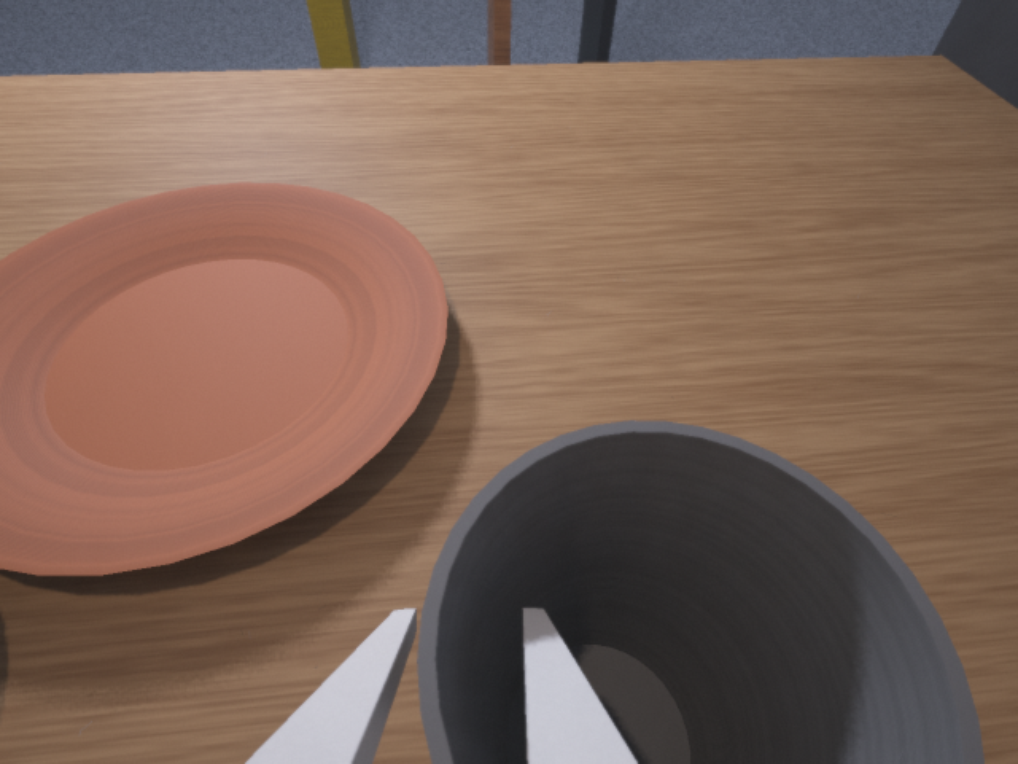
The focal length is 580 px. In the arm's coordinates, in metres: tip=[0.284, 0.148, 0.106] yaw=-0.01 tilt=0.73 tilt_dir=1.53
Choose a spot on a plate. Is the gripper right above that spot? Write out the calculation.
Plate: at (202, 370)
Where the gripper would land if lowered straight down: (472, 647)
Gap right in the picture ≈ -0.136 m
Gap up in the picture ≈ 0.142 m
Picture right, in the arm's axes = (cos(yaw), sin(yaw)) = (cos(-0.01), sin(-0.01)) = (1.000, -0.010)
Picture up, in the arm's axes = (-sin(yaw), cos(yaw)) = (0.010, 1.000)
Move = gap right · picture right + gap up · picture up = -0.136 · (1.000, -0.010) + 0.142 · (0.010, 1.000) = (-0.135, 0.143) m
Target = tip + move = (0.284, 0.148) + (-0.135, 0.143) = (0.149, 0.291) m
Length of the move = √((-0.135)² + 0.143²) = 0.197 m
Lined up (within 0.02 m)? 0.197 ≥ 0.02, so no
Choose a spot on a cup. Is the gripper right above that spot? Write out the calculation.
Cup: at (689, 610)
Where the gripper would land if lowered straight down: (472, 647)
Gap right in the picture ≈ 0.061 m
Gap up in the picture ≈ 0.015 m
Picture right, in the arm's axes = (cos(yaw), sin(yaw)) = (cos(-0.01), sin(-0.01)) = (1.000, -0.010)
Picture up, in the arm's axes = (-sin(yaw), cos(yaw)) = (0.010, 1.000)
Move = gap right · picture right + gap up · picture up = 0.061 · (1.000, -0.010) + 0.015 · (0.010, 1.000) = (0.061, 0.014) m
Target = tip + move = (0.284, 0.148) + (0.061, 0.014) = (0.345, 0.162) m
Length of the move = √(0.061² + 0.014²) = 0.063 m
Lined up (within 0.02 m)? 0.063 ≥ 0.02, so no
